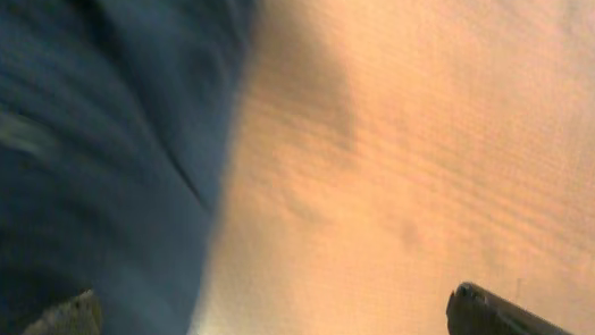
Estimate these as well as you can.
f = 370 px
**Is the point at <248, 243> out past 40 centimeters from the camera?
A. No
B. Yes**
A.

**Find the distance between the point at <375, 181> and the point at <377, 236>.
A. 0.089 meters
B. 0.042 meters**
B.

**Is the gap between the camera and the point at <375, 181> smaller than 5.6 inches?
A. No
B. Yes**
A.

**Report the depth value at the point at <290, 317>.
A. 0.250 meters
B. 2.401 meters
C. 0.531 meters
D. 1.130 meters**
A.

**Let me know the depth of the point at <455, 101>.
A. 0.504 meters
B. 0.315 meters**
B.

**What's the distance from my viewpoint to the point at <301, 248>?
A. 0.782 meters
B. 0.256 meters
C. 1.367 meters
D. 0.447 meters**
B.

